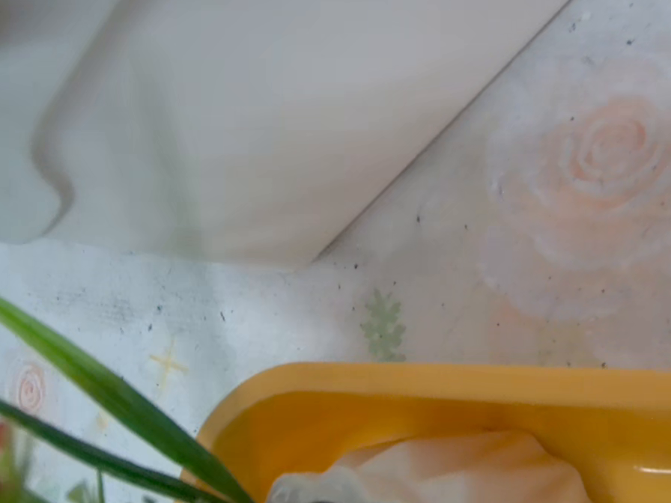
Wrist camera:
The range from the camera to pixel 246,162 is 17 centimeters.
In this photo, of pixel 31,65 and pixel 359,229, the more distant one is pixel 359,229.
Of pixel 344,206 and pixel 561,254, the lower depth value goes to pixel 561,254.
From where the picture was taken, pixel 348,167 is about 20 centimeters away.
